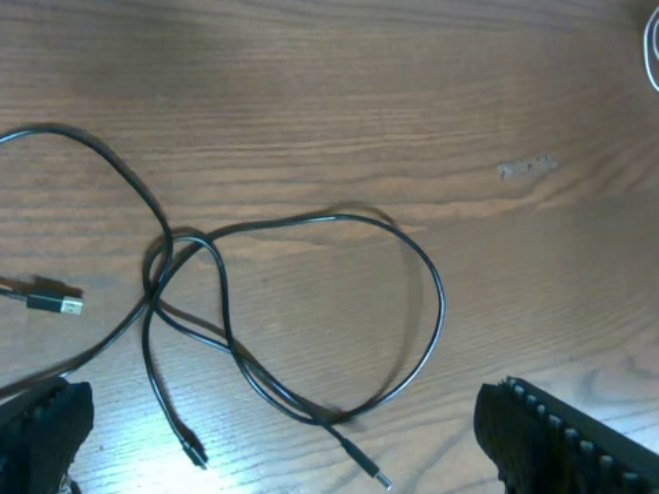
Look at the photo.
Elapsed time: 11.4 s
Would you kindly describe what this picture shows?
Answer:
Black cables with metal-tipped connectors lie looped and crossed over one another, with dark gripper fingers at the bottom corners and part of a pale cord-like loop at the top right.
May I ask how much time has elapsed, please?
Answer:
11.4 seconds
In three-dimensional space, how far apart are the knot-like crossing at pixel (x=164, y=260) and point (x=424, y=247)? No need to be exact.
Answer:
9 in
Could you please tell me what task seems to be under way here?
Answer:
The robot or hand-held gripper appears to be handling or untangling cables.
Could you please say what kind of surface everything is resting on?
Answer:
Everything is resting on a brown wooden surface with visible grain.
